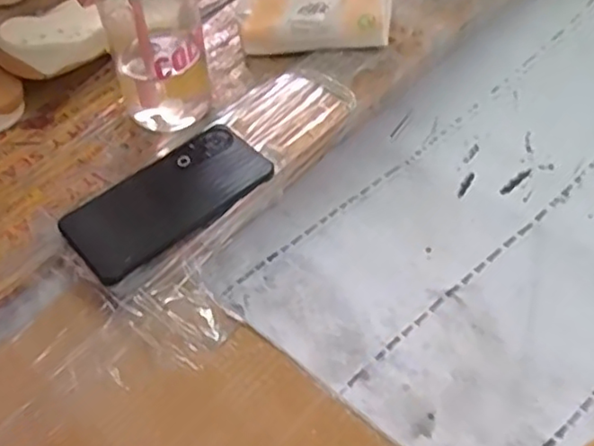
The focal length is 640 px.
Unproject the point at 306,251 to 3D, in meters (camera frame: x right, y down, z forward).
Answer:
(0.008, 0.025, 0.558)

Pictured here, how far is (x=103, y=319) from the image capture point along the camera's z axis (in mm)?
462

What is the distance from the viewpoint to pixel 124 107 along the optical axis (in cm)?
61.9

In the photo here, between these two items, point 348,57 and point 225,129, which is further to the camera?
point 348,57

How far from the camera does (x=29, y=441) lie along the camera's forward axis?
41.5 cm

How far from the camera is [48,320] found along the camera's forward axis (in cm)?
46.6

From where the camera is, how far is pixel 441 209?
583 millimetres

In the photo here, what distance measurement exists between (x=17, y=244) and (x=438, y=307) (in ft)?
1.124

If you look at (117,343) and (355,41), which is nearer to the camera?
(117,343)

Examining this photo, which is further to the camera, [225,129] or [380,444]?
[225,129]

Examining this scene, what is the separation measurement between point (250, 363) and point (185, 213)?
138 mm

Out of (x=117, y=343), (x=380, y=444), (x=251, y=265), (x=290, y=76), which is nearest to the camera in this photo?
(x=380, y=444)

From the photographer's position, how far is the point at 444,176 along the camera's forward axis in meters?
0.610

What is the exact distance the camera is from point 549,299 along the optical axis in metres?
0.515

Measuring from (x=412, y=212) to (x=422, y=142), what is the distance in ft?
0.300

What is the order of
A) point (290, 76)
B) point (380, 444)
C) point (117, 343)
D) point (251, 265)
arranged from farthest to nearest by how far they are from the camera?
point (290, 76) → point (251, 265) → point (117, 343) → point (380, 444)

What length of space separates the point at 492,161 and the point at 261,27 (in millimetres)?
259

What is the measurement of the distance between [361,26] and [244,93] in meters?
0.126

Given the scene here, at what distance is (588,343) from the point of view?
489mm

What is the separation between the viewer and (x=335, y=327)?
0.503m

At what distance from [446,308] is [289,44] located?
0.301m

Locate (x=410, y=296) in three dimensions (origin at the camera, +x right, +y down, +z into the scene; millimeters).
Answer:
(90, 59, 519)

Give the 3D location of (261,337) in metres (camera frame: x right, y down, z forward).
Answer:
(-0.025, 0.081, 0.453)
